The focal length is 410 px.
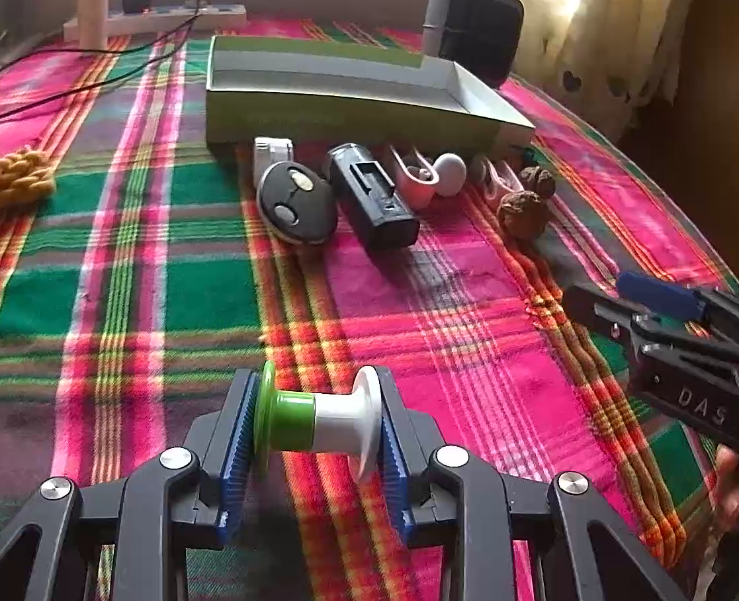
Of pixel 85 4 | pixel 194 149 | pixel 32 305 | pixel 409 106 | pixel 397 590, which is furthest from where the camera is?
pixel 85 4

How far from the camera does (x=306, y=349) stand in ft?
0.48

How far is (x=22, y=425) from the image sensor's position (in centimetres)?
9.4

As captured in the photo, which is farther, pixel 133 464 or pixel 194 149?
pixel 194 149

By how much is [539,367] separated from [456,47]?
380 millimetres

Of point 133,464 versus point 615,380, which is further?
point 615,380

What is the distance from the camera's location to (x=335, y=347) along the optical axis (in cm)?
15.0

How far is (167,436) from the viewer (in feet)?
0.36

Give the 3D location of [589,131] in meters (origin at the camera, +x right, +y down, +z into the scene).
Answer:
(0.305, -0.218, 0.460)

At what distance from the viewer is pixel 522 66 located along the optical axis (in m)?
0.76

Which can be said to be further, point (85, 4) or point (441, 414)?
point (85, 4)

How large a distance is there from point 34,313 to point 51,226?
0.06 metres

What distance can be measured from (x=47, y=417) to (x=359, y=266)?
140mm

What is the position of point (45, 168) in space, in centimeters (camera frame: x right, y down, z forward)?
(-16.8, -6.8, 15.6)

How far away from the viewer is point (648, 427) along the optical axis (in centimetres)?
15.9

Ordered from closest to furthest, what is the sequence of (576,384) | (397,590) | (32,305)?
(397,590) → (32,305) → (576,384)

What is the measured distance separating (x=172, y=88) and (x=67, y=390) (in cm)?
26.3

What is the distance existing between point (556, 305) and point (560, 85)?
2.647ft

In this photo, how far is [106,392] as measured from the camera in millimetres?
112

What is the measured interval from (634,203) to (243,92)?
0.36m

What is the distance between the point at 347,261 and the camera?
18.0 centimetres

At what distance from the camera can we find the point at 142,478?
65 millimetres

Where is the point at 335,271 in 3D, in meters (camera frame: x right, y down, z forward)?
(-0.014, -0.013, 0.175)
